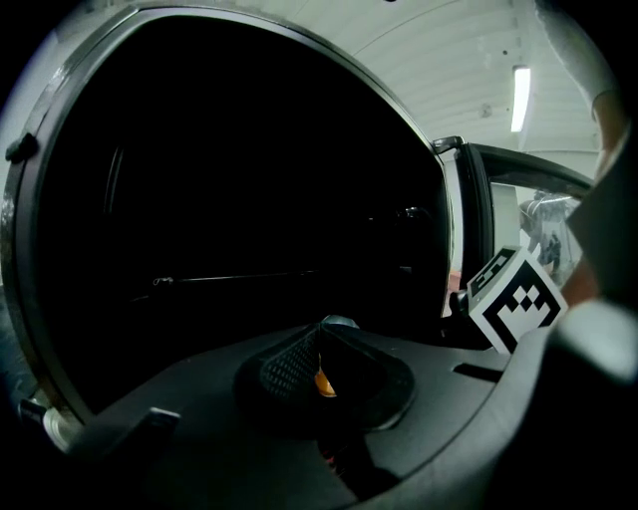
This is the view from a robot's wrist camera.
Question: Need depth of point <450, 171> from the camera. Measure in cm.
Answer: 206.1 cm.

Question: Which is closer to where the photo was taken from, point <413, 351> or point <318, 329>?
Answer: Point <413, 351>.

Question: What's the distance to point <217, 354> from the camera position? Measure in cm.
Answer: 5.8 cm.

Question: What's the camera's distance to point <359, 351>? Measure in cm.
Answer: 7.0 cm.

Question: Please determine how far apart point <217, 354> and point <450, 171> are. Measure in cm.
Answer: 355.9 cm.

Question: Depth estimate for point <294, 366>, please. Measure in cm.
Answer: 7.6 cm.

